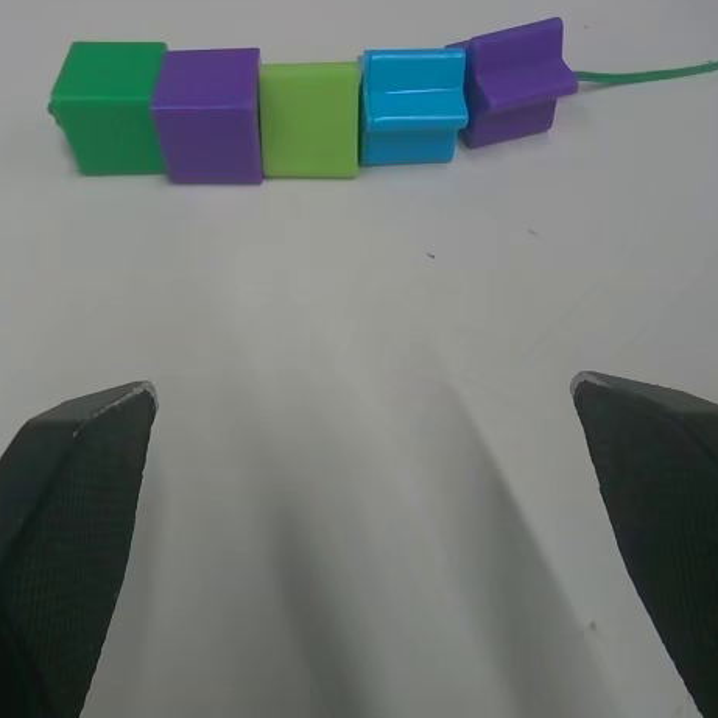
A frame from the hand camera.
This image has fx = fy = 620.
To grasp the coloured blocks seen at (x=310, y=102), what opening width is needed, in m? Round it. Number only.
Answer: 0.03
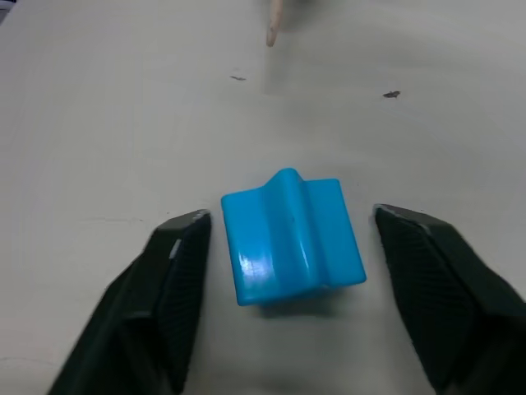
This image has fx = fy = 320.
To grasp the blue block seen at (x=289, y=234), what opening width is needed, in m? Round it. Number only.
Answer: 0.03
